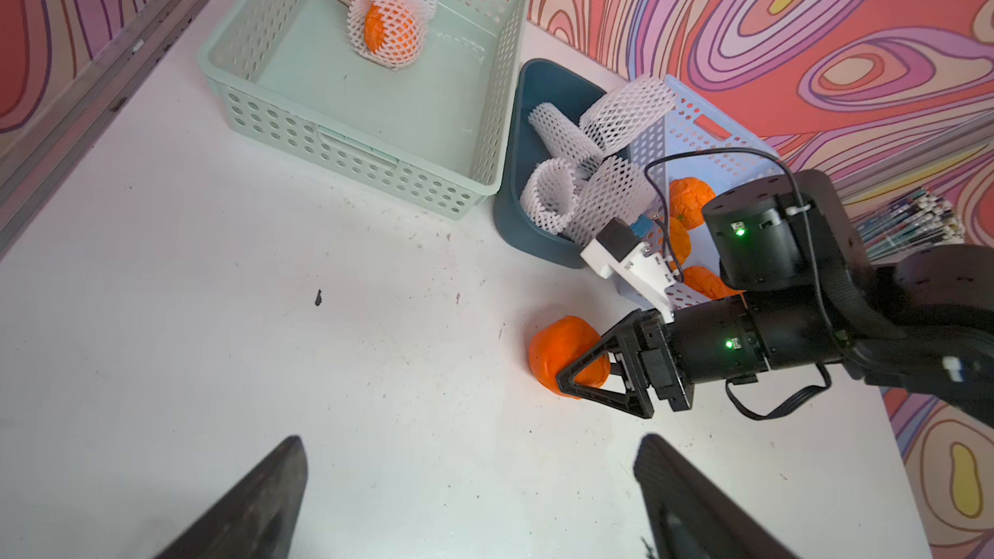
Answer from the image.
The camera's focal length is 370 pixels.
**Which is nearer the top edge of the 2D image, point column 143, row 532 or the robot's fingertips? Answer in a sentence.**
The robot's fingertips are nearer the top of the 2D image than point column 143, row 532.

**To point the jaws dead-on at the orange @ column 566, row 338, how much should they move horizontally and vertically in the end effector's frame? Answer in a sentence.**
To center the orange @ column 566, row 338 on the tool axis, the gripper moves 89 mm right and 137 mm down.

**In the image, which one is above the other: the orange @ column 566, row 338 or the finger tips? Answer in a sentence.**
The orange @ column 566, row 338 appears above the finger tips in the image.

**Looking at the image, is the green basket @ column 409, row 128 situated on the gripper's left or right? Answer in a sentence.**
In the photo, the green basket is found to the left of the gripper.

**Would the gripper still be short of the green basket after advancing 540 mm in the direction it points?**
no

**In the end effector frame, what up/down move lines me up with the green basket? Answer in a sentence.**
In the gripper frame, the vertical correction needed to align with the green basket is 14 mm up.

